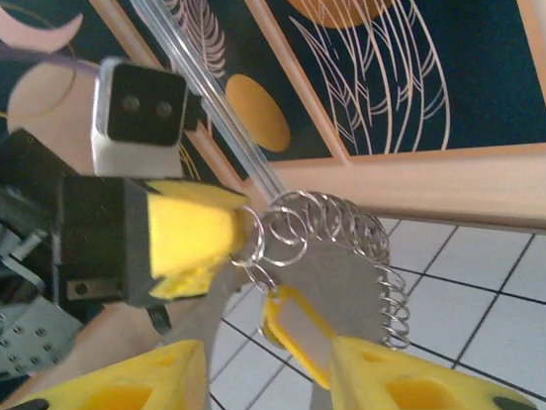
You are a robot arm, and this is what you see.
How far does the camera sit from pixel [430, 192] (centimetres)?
Estimated at 60.6 cm.
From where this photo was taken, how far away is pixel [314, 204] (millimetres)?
The depth is 164 mm.
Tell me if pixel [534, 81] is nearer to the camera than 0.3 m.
no
